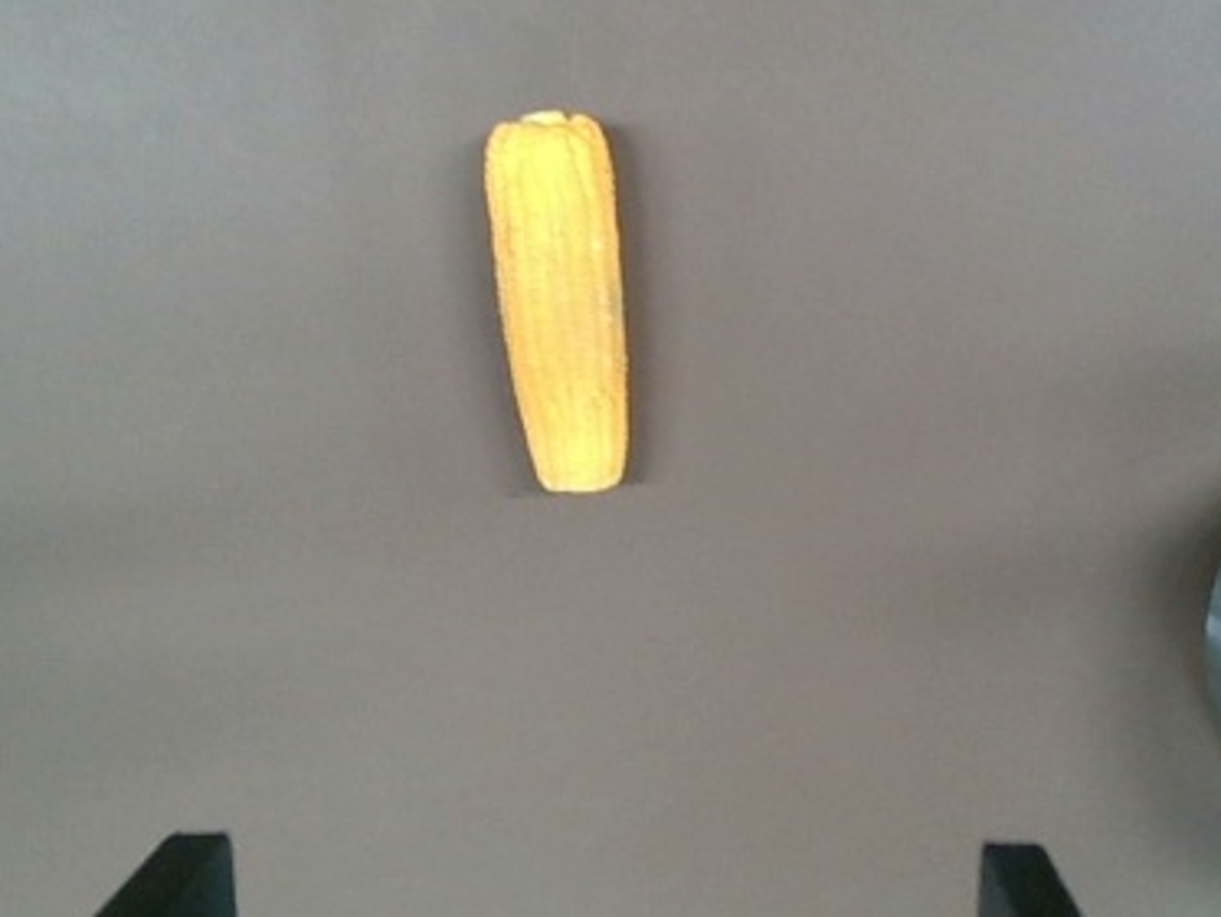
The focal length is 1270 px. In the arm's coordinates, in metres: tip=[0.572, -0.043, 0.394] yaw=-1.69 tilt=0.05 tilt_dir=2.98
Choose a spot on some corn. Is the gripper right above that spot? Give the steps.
Corn: pixel (545, 162)
Spot straight below the gripper: (670, 399)
Error right in the image: about -0.046 m
Error up in the image: about 0.100 m
Image right, in the arm's axes = (cos(yaw), sin(yaw)) = (cos(-1.69), sin(-1.69)) = (-0.119, -0.993)
Image up, in the arm's axes = (-sin(yaw), cos(yaw)) = (0.993, -0.119)
Move = error right * image right + error up * image up = -0.046 * (-0.119, -0.993) + 0.100 * (0.993, -0.119) = (0.105, 0.034) m
Goal = tip + move = (0.572, -0.043) + (0.105, 0.034) = (0.677, -0.009) m
Length of the move = sqrt(0.105^2 + 0.034^2) = 0.110 m
Lined up (within 0.02 m)? 0.110 >= 0.02, so no
